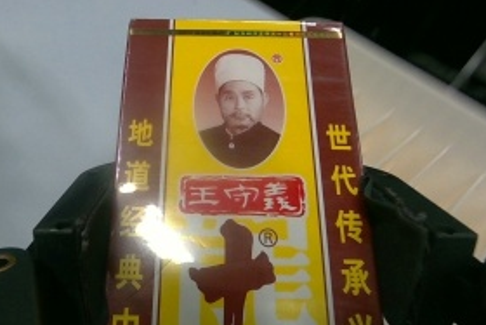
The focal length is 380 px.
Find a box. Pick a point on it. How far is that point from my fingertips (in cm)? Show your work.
Where the fingertips would meet: pixel (225, 195), depth ~ 11.2 cm
Box: pixel (243, 284), depth ~ 6.9 cm
Forward = object depth - fingertip depth = 6.9 - 11.2 = -4.3 cm
Right of the fingertips ~ 0.0 cm
Down from the fingertips ~ 1.4 cm
Total distance = sqrt(forward**2 + right**2 + down**2) = sqrt((-4.3)**2 + 0.0**2 + 1.4**2) = 4.5 cm
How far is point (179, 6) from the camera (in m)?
0.491
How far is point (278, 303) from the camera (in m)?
0.068
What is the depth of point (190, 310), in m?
0.067
